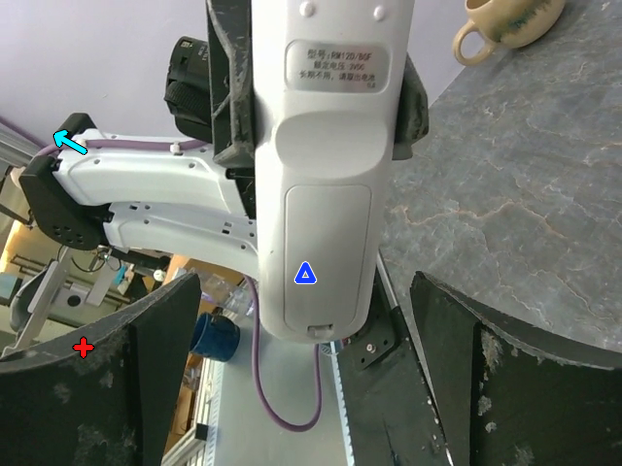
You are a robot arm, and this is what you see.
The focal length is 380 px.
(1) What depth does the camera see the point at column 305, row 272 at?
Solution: The camera is 5 inches from the point at column 305, row 272.
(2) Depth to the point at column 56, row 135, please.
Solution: Close to 15 inches.
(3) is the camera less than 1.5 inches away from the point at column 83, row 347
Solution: nope
